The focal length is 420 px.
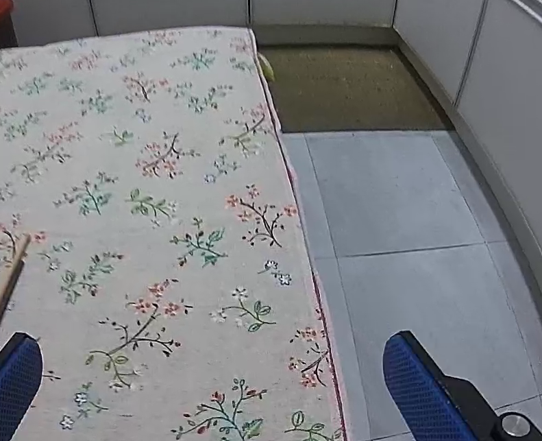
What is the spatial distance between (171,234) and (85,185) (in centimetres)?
9.6

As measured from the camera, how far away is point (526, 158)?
2.028 feet

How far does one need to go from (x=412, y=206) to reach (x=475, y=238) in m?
0.14

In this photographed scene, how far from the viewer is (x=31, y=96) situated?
0.41 metres

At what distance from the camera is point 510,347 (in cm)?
58.6

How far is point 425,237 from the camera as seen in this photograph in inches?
28.17

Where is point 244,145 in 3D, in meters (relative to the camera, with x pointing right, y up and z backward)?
(-0.023, 0.066, -0.368)

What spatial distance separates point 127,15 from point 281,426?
1024 mm

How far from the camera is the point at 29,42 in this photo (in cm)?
92.7

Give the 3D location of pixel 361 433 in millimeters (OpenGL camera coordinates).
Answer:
(129, -282, -508)

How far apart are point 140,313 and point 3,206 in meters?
0.17

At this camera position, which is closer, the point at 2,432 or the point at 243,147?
the point at 2,432

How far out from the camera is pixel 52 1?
85.8cm

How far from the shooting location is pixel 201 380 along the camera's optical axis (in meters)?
0.24

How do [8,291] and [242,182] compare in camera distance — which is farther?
[242,182]

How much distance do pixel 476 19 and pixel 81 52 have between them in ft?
2.29

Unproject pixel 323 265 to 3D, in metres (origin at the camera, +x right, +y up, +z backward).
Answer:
(0.084, -0.071, -0.674)

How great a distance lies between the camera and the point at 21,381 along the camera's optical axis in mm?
88

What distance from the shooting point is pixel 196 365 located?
9.56 inches

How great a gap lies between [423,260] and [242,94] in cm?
44.0

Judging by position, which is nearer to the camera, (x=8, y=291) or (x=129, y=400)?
(x=129, y=400)

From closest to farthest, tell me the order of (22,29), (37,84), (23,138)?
(23,138) → (37,84) → (22,29)

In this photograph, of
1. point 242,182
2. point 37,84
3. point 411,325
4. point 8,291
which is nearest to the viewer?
point 8,291
